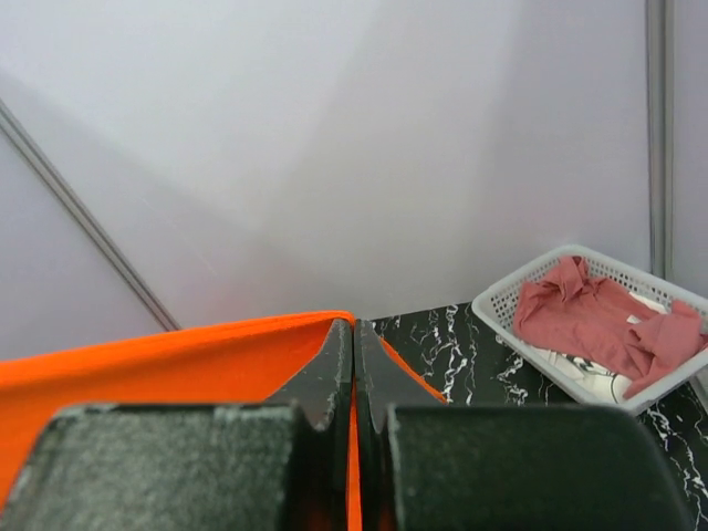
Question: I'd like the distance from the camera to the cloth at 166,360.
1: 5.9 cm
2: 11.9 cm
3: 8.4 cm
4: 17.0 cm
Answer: 4

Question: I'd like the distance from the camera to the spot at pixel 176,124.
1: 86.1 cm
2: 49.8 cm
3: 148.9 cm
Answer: 1

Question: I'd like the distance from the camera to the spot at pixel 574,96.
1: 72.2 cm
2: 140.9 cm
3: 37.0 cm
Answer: 1

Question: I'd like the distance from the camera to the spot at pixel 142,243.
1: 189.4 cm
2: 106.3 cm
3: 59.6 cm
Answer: 2

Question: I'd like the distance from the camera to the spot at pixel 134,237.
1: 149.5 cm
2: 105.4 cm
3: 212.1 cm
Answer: 2

